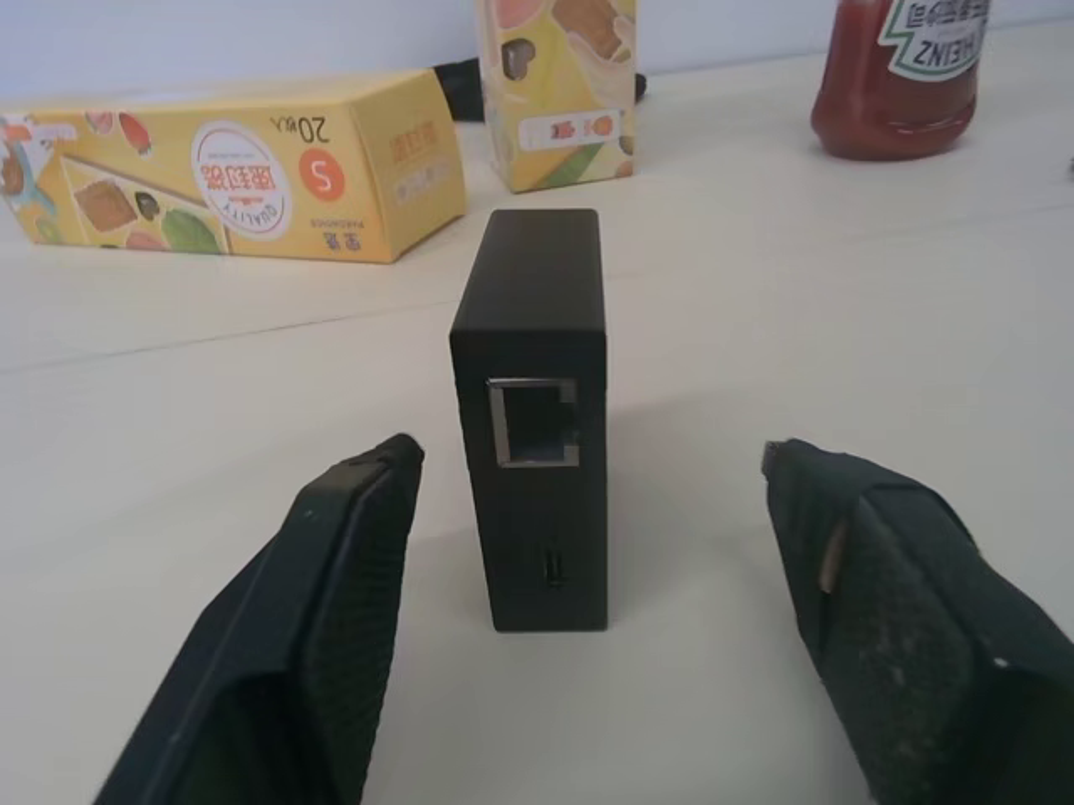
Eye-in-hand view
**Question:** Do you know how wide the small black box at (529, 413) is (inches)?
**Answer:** 0.8in

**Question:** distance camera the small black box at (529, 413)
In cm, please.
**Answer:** 8.8cm

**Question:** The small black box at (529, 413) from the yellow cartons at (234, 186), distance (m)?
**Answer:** 0.240m

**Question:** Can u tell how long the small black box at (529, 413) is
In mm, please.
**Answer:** 78mm

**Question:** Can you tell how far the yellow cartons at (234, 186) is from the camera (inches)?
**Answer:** 10.7in

